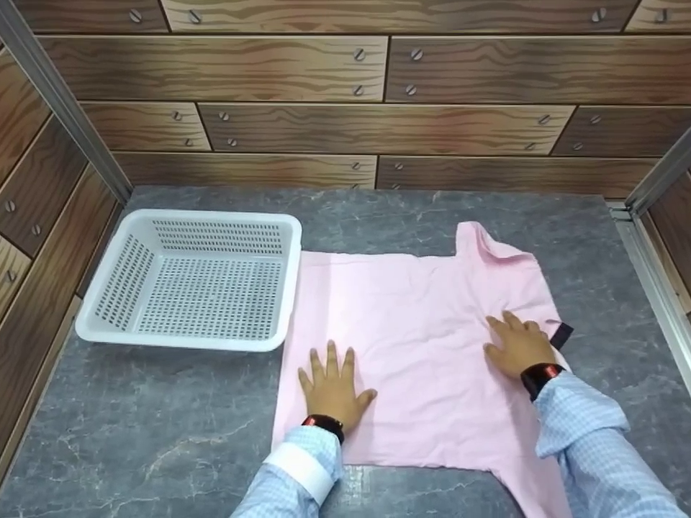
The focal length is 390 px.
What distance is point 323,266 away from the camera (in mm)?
796

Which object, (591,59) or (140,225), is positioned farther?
(140,225)

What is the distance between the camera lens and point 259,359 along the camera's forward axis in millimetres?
703

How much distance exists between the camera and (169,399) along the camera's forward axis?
26.20 inches

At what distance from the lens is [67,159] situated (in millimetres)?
752

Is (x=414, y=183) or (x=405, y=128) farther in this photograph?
(x=414, y=183)

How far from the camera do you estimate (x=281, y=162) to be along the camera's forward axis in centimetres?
85.6

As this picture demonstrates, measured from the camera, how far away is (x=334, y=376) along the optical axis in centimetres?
64.6

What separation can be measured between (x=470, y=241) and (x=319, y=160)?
366 millimetres

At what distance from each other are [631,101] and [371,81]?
1.522 ft

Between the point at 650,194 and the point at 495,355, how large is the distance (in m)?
0.561

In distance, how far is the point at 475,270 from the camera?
0.793 m

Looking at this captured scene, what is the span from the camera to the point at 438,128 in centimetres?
76.8

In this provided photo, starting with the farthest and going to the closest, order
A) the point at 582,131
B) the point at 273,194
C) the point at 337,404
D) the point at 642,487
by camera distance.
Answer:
1. the point at 273,194
2. the point at 582,131
3. the point at 337,404
4. the point at 642,487

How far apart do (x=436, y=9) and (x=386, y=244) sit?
0.428 m

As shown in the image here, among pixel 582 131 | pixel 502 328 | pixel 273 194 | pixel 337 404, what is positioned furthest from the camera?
pixel 273 194

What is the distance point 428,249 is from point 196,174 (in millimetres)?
553

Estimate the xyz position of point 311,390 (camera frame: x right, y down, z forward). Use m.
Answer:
(-0.055, 0.213, 0.639)

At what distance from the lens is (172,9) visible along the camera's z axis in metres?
0.589

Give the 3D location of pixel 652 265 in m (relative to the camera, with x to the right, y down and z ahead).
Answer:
(0.653, 0.014, 0.853)

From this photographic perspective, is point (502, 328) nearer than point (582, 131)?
Yes

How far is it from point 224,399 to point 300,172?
494 millimetres

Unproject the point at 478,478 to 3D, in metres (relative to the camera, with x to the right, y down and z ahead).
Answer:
(0.202, 0.334, 0.609)
